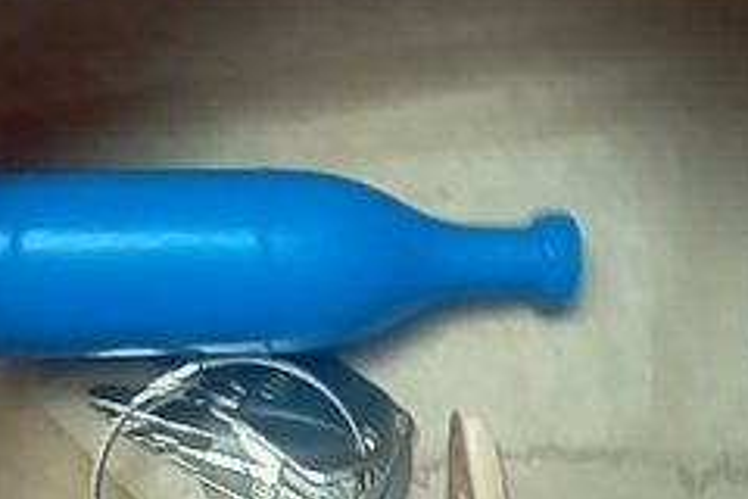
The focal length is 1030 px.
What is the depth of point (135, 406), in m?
0.192
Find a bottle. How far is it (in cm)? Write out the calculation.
Pixel: (60, 263)
Opposite edges: (259, 172), (263, 350)
Span in the image = sqrt((263 - 259)^2 + (350 - 172)^2) = 178 px
Real span ≈ 3.1 cm
Depth = focal length * real span / span in the image = 1030 * 3.1 / 178 = 17.9 cm
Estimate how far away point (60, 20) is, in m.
0.193
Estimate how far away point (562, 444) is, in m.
0.189
